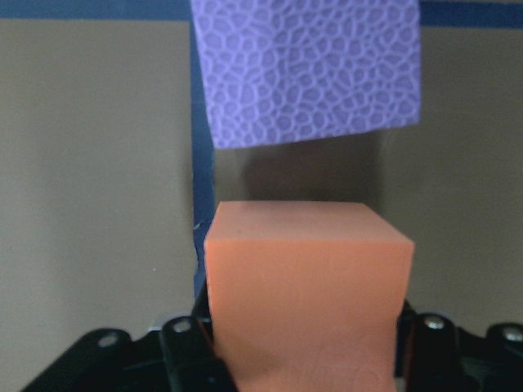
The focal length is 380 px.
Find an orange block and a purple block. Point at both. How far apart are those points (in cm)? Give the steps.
Orange block: pixel (307, 277), depth ≈ 11.2 cm
Purple block: pixel (297, 69), depth ≈ 10.2 cm
Gap in the image plane ≈ 5.8 cm
Depth gap = 11.2 − 10.2 = 1.0 cm
Straight-line distance = √(gap in the image plane² + depth gap²) = √(5.8² + 1.0²) = 5.9 cm
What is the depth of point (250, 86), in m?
0.10
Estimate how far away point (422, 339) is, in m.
0.10
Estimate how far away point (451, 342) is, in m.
0.10
